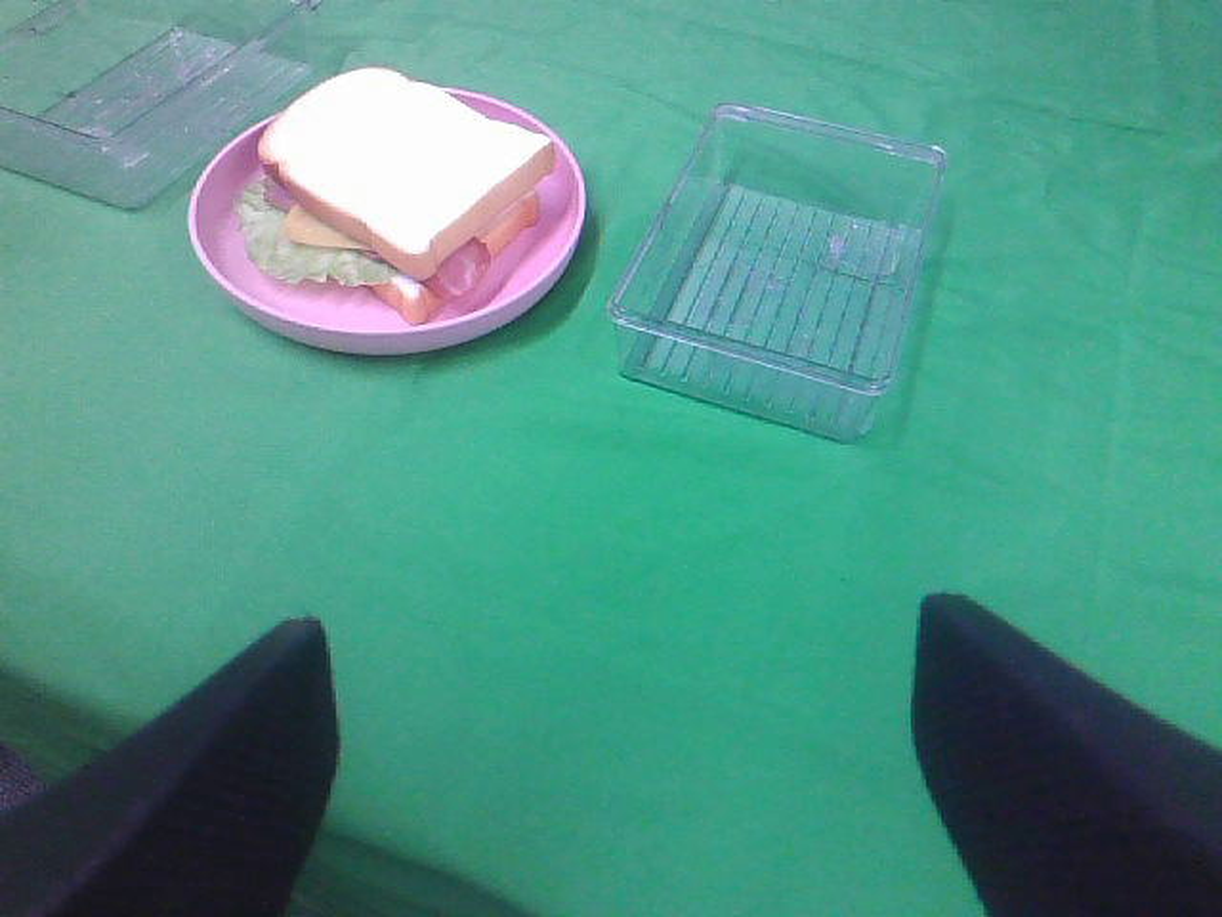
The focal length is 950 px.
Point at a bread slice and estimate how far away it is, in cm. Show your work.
Position in the image: (401, 167)
Endpoints: (303, 94), (495, 217)
Apparent size = √((495 − 303)² + (217 − 94)²) = 228 px
True size ≈ 12.7 cm
Distance = focal length × true size ÷ apparent size = 950 × 12.7 ÷ 228 = 52.9 cm
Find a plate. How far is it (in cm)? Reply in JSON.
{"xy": [329, 316], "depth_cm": 47.9}
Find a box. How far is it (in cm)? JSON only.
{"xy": [760, 300], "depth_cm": 50.9}
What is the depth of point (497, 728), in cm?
35.6
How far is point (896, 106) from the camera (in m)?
0.631
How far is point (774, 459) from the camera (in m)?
0.441
